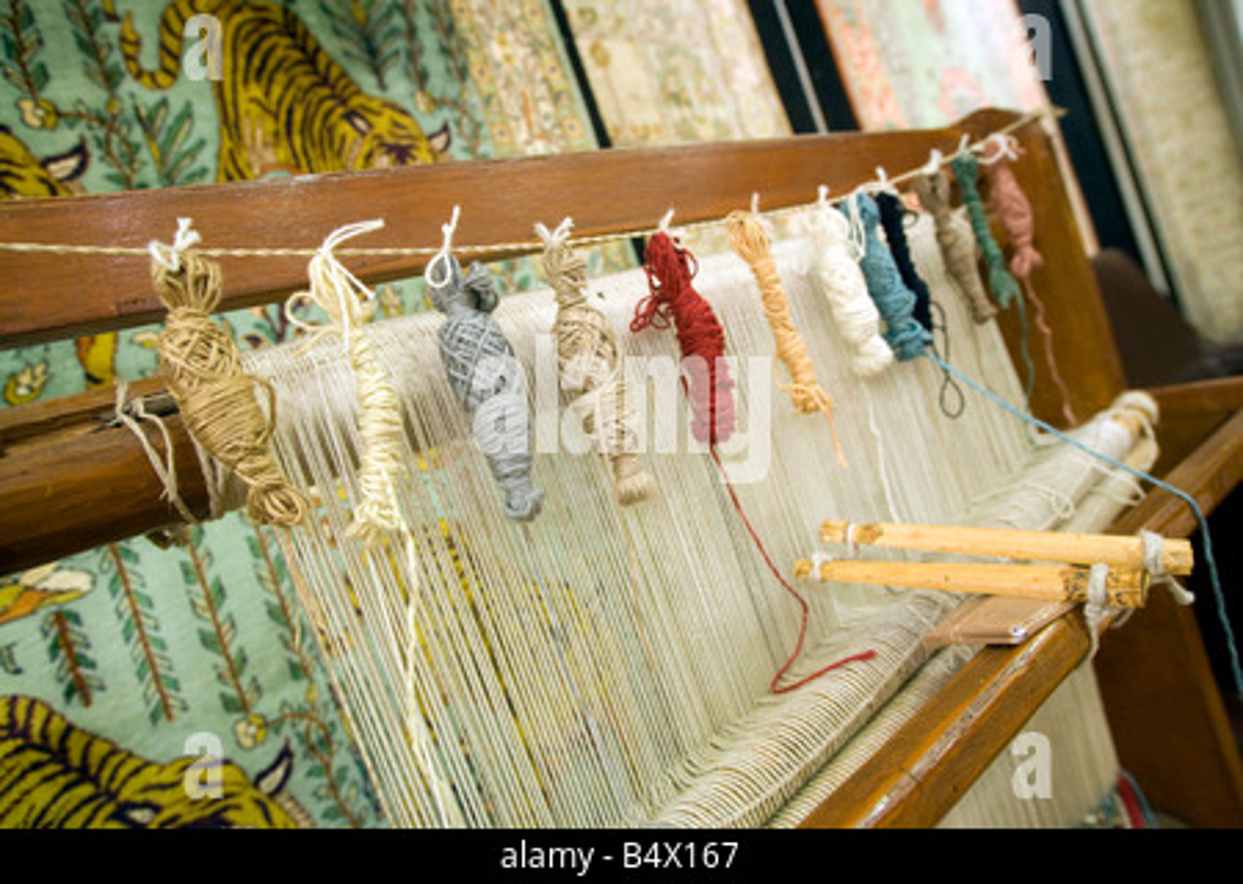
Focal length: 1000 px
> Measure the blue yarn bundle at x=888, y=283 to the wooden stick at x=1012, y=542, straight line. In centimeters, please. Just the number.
20.8
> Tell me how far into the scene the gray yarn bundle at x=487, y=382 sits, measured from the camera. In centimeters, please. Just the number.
49.3
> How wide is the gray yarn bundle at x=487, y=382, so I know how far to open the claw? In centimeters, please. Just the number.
3.5
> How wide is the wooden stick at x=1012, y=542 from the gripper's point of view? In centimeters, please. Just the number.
1.5
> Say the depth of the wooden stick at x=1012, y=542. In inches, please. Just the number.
23.8
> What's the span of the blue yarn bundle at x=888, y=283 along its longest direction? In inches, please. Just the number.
4.9
